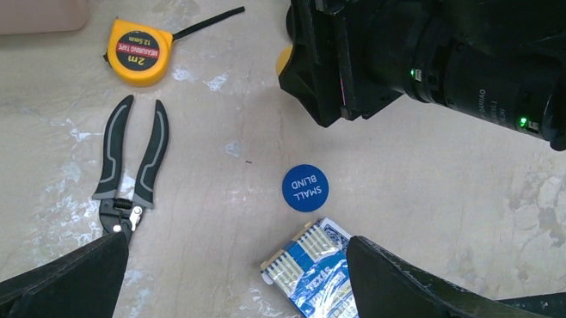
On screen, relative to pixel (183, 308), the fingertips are higher.
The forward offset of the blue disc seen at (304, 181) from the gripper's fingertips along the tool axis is 17.3 centimeters.
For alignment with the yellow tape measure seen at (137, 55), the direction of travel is left.
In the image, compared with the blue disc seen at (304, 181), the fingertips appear lower.
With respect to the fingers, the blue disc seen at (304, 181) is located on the right.
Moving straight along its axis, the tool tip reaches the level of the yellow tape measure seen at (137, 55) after 24.0 centimeters.
